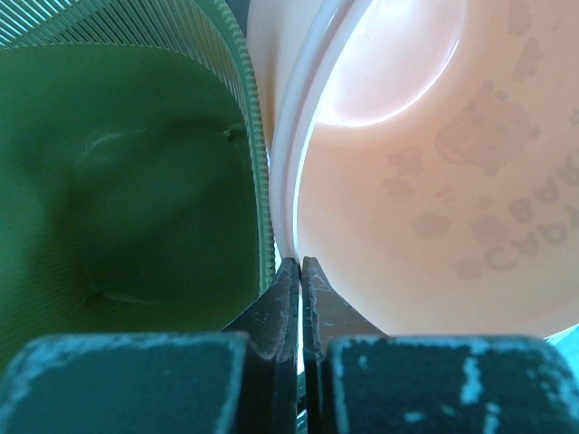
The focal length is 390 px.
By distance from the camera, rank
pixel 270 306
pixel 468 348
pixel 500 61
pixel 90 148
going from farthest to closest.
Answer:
pixel 90 148 → pixel 500 61 → pixel 270 306 → pixel 468 348

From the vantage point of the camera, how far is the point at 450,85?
23.6 cm

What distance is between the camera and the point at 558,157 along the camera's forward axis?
0.718 feet

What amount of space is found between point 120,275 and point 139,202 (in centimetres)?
6.5

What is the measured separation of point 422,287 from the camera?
220mm

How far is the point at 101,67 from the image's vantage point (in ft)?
0.876

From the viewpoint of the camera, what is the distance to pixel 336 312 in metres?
0.090

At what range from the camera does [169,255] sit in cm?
34.2

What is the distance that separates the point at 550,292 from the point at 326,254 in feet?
0.457

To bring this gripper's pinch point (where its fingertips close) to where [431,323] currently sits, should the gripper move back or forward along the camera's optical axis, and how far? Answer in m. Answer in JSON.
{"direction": "forward", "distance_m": 0.059}

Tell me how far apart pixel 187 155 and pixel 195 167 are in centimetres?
1.2

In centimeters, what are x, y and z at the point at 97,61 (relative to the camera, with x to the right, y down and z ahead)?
(-12.7, -10.3, 26.2)

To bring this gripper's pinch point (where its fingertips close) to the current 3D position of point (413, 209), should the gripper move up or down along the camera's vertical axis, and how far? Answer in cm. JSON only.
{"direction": "up", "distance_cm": 2.3}

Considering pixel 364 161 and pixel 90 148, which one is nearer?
pixel 364 161

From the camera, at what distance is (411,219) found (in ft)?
0.764

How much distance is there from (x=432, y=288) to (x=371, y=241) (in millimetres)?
46

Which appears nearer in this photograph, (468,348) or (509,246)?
(468,348)

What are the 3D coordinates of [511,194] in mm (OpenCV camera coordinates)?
(135, -13, 230)

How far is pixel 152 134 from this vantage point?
0.328 metres

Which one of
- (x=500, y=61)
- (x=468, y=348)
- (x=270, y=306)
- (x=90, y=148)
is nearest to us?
(x=468, y=348)

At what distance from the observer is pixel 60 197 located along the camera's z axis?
31.6cm

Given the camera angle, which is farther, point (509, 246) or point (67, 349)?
point (509, 246)

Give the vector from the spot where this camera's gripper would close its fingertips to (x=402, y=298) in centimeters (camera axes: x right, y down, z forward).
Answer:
(5.7, 2.7, 6.3)

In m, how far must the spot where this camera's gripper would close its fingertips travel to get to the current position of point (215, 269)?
0.207

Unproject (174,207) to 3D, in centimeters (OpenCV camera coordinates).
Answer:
(-9.9, -0.8, 34.0)

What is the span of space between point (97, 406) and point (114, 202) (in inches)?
13.14

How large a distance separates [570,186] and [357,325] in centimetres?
20.6
